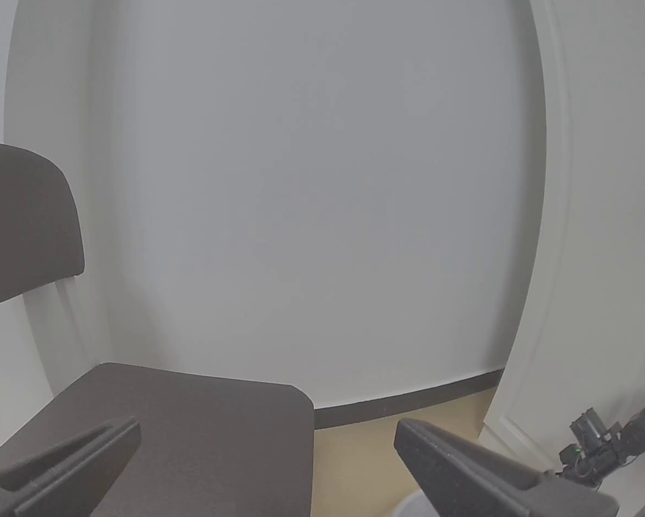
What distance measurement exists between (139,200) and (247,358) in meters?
0.477

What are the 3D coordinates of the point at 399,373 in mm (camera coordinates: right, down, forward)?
(257, 361, 871)

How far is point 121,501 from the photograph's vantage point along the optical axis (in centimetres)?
16.3

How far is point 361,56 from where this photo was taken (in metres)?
0.623

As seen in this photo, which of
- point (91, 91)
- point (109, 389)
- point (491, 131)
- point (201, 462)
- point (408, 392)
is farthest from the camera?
point (408, 392)

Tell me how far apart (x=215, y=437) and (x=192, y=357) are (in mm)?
437

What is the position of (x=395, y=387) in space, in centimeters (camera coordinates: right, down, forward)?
(25.3, 41.7, 88.2)

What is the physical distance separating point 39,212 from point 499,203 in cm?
111.1

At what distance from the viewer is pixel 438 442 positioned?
2.92 inches

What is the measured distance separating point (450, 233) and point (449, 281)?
0.146 metres

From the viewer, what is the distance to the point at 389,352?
0.837 m

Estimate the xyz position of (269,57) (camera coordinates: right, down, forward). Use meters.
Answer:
(-0.100, -0.456, 0.562)

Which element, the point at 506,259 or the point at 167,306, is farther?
the point at 506,259

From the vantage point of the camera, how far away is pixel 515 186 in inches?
33.61

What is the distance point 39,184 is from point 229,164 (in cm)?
38.2

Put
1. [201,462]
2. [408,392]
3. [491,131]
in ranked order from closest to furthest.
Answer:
[201,462] < [491,131] < [408,392]

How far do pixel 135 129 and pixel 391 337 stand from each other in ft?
2.826

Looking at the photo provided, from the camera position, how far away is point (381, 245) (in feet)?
2.446

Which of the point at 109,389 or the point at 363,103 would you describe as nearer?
the point at 109,389

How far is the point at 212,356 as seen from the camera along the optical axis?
667 mm

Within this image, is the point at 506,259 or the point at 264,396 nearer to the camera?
the point at 264,396

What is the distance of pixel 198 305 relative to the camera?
62.9 centimetres

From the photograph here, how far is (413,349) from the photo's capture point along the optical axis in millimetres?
865
